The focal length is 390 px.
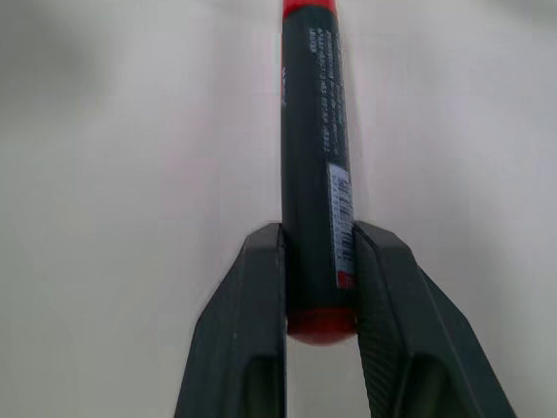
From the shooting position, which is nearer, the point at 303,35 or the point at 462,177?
the point at 303,35

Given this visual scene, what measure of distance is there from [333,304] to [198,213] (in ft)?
0.194

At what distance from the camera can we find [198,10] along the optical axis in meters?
0.166

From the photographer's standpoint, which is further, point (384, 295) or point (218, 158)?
point (218, 158)

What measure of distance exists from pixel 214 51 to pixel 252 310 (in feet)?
0.414

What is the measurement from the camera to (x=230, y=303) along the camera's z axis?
0.213ft

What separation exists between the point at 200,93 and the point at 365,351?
0.362 feet

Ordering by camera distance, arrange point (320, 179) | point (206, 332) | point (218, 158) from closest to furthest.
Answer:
point (206, 332), point (320, 179), point (218, 158)

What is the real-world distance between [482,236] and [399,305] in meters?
0.087

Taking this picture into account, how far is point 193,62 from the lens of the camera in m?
0.152

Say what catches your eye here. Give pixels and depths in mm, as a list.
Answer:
- red marker (314, 136): 92 mm

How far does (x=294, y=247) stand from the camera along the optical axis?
8.5 centimetres

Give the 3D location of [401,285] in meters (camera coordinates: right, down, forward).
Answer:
(0.021, 0.013, 0.066)

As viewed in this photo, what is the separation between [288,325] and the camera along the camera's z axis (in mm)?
82

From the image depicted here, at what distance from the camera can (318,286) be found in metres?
0.080

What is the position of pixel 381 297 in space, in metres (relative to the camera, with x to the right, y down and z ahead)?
(0.018, 0.015, 0.066)

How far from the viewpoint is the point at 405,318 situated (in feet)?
0.202

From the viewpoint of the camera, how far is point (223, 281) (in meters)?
0.072
